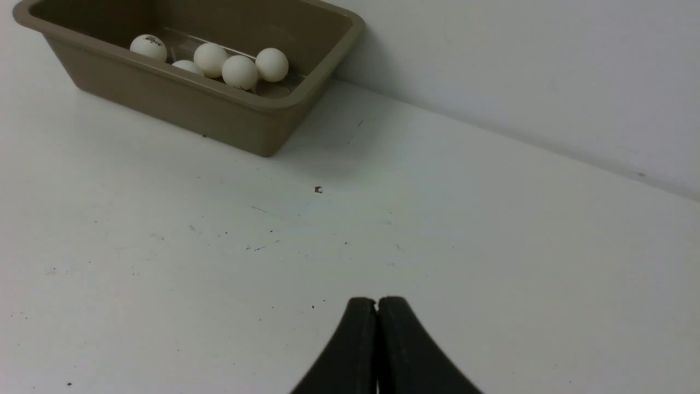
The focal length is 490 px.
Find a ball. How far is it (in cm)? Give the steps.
Pixel: (270, 62)
Edges: (267, 48), (277, 81)
Size in pixels = √((277 - 267)² + (81 - 48)²) = 34 px
Physical size ≈ 4.1 cm
Depth = focal length · physical size / size in pixels = 490 · 4.1 / 34 = 59.1 cm
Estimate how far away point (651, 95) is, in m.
0.547
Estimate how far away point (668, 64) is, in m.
0.522
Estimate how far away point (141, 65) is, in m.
0.455
